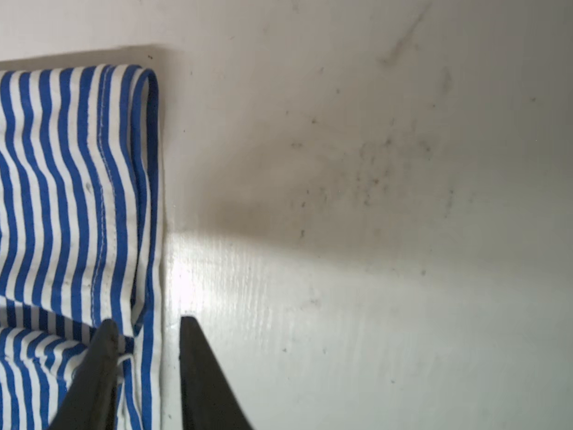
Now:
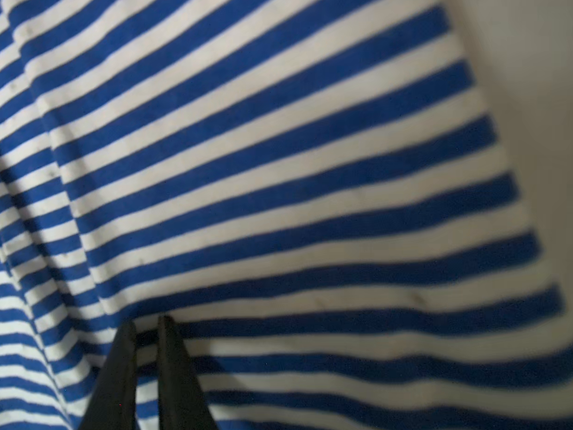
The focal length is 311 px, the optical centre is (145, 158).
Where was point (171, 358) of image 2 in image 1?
moved
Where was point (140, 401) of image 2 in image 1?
moved
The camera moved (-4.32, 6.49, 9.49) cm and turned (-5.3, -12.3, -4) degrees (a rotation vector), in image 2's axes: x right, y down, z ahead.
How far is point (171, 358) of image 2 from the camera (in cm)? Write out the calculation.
In image 1: it moved, so can't triangulate
Depth by eye ≈ 7.5 cm
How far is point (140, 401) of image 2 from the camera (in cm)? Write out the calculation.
In image 1: it moved, so can't triangulate
Depth by eye ≈ 6.2 cm
